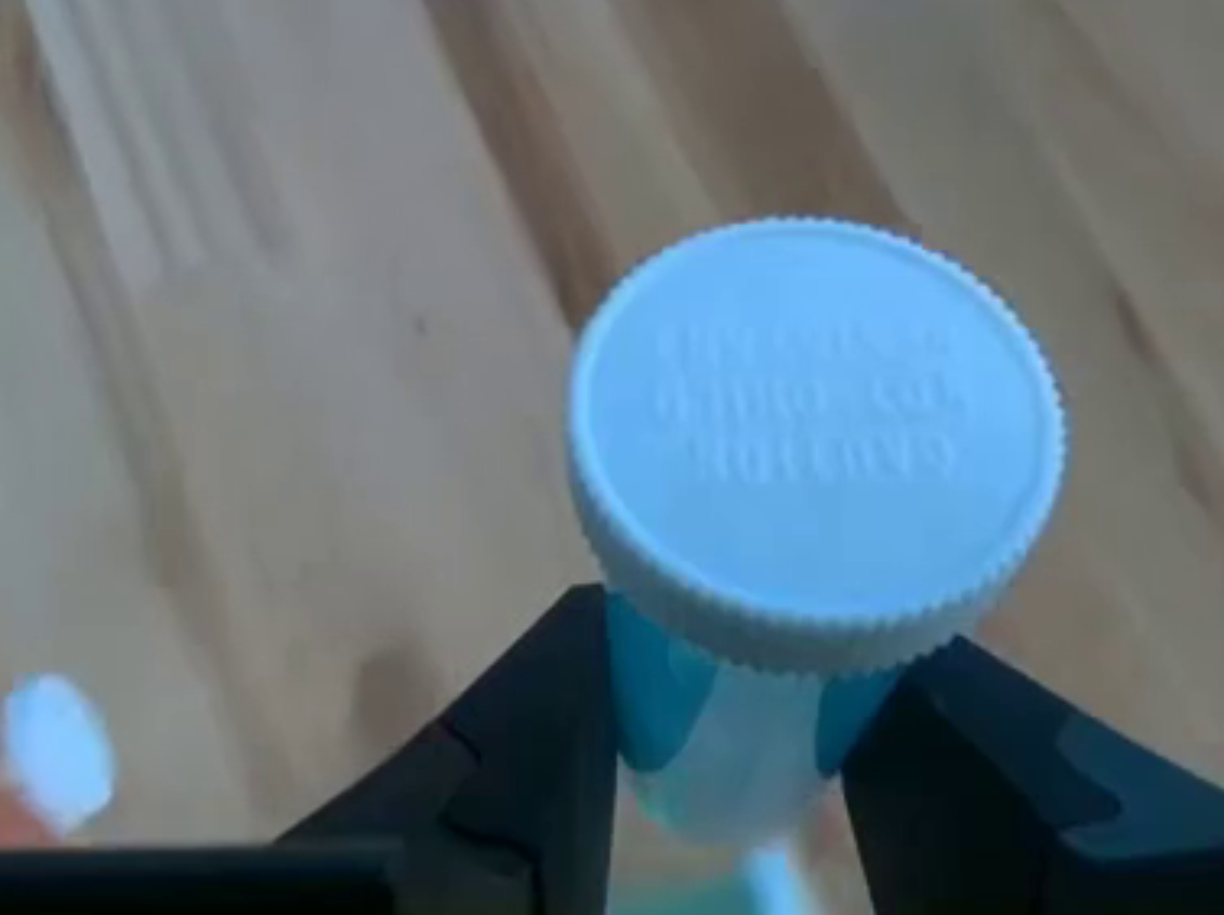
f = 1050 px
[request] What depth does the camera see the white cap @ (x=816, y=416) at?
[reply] In camera coordinates, the white cap @ (x=816, y=416) has a depth of 5 centimeters.
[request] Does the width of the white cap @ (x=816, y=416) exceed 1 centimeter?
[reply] yes
